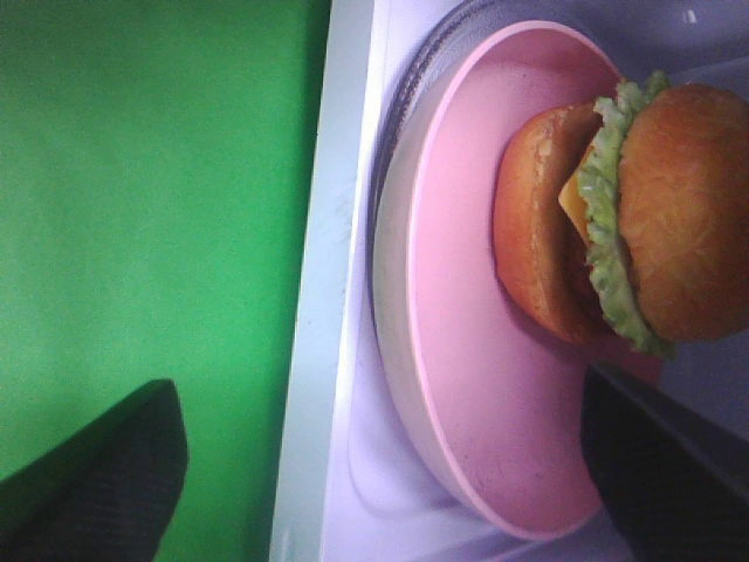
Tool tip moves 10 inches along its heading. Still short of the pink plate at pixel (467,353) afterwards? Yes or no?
No
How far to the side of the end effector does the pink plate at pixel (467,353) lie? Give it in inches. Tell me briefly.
Roughly 1.6 inches right for the pink plate at pixel (467,353).
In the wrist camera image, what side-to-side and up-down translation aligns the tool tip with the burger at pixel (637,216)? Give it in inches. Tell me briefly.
Adjust 3.7 inches right and 0.5 inches up.
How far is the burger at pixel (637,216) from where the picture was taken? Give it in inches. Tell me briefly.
It's about 8.2 inches away.
